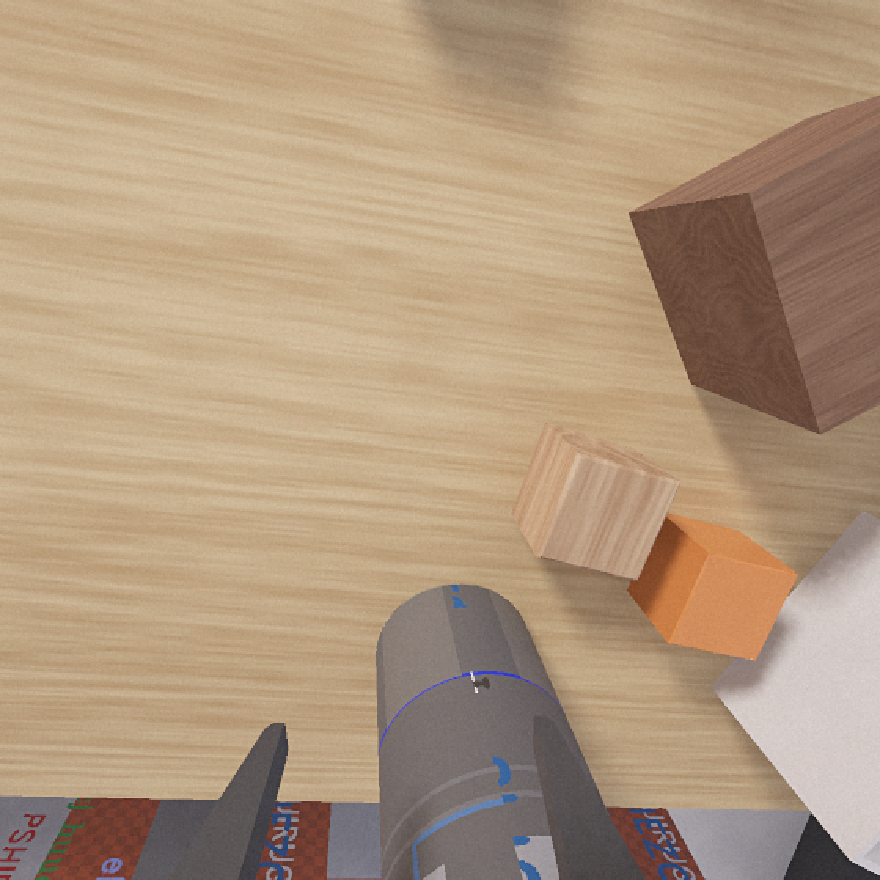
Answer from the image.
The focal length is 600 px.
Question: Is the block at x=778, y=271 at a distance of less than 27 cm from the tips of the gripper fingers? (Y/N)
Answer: Y.

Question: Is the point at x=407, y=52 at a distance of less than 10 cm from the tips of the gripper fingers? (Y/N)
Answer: N.

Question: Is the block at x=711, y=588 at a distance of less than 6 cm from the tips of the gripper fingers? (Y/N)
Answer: N.

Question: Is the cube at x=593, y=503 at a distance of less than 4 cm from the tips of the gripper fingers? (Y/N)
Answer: N.

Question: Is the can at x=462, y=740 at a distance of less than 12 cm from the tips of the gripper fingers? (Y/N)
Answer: Y.

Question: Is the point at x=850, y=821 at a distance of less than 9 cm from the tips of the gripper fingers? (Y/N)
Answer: N.

